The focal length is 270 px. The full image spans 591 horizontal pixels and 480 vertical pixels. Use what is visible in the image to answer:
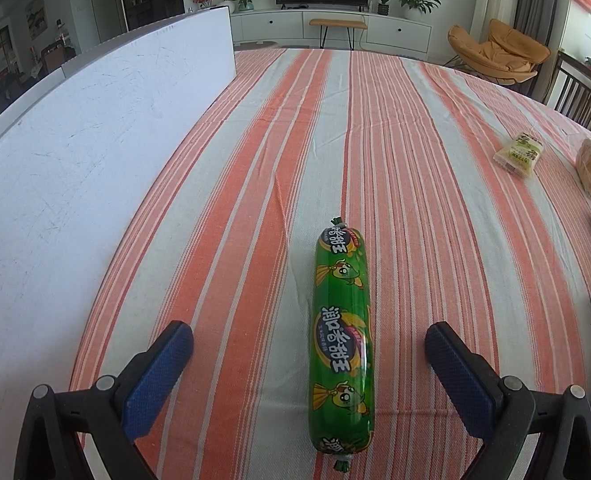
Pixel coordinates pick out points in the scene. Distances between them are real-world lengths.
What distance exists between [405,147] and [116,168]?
0.664 feet

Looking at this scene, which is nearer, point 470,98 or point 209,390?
point 209,390

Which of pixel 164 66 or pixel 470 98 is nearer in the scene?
pixel 164 66

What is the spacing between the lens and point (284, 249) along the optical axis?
0.455 ft

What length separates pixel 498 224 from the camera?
0.144m

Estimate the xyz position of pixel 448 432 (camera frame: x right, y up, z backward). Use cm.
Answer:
(6.3, -8.0, -7.9)

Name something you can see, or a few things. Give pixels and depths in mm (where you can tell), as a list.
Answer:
- cracker pack (518, 153): 175 mm
- green sausage stick (342, 340): 88 mm
- white board (81, 140)
- table (415, 117): 225 mm

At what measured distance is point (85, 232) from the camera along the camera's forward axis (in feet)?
0.369

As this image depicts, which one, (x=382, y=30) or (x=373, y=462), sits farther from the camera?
(x=382, y=30)

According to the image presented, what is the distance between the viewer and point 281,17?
1.887 metres

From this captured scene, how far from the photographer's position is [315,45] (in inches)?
81.16

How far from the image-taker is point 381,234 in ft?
0.467

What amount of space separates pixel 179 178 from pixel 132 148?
4.2 centimetres

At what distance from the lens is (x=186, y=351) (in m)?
0.102

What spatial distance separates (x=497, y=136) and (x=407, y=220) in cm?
18.9

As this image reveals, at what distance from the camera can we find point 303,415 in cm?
9.1

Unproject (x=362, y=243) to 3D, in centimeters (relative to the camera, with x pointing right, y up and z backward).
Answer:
(2.9, -0.2, -11.6)

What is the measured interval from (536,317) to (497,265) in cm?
4.0
